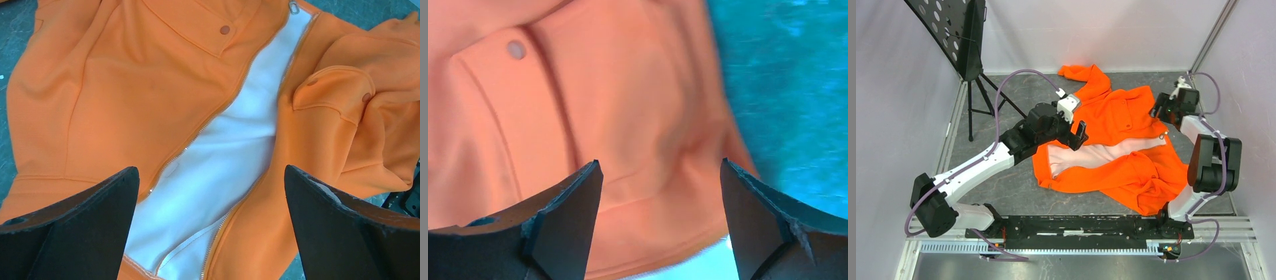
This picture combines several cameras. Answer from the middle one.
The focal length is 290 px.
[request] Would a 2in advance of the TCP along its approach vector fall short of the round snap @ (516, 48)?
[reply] yes
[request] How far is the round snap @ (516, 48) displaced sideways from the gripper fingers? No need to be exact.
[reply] left by 0.12m
